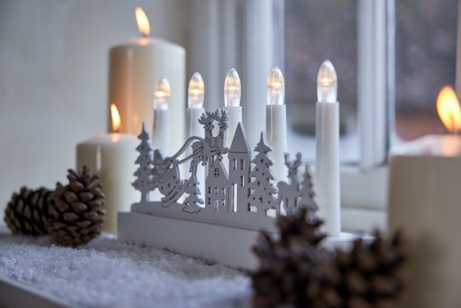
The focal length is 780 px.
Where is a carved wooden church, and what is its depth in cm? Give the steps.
Position in the image: (232, 180)
Edges: (219, 210), (241, 122)
Span in pixels = √((241 - 219)² + (210 - 122)²) = 91 px
True span ≈ 7.0 cm
Distance = focal length · true span / span in pixels = 780 · 7.0 / 91 = 60.0 cm
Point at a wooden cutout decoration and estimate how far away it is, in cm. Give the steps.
Position in the image: (221, 199)
Edges: (119, 213), (311, 181)
Span in pixels = √((311 - 119)² + (213 - 181)²) = 195 px
True span ≈ 15.5 cm
Distance = focal length · true span / span in pixels = 780 · 15.5 / 195 = 62.0 cm
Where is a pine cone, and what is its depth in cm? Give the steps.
Position in the image: (77, 209)
Edges: (68, 245), (88, 168)
Span in pixels = √((88 - 68)² + (245 - 168)²) = 80 px
True span ≈ 7.0 cm
Distance = focal length · true span / span in pixels = 780 · 7.0 / 80 = 68.2 cm
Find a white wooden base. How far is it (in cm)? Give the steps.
Position in the image: (199, 237)
Edges: (119, 228), (356, 237)
Span in pixels = √((356 - 119)² + (237 - 228)²) = 237 px
True span ≈ 19.0 cm
Distance = focal length · true span / span in pixels = 780 · 19.0 / 237 = 62.5 cm
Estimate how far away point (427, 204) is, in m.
0.49
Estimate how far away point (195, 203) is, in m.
0.64
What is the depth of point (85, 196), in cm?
68.5
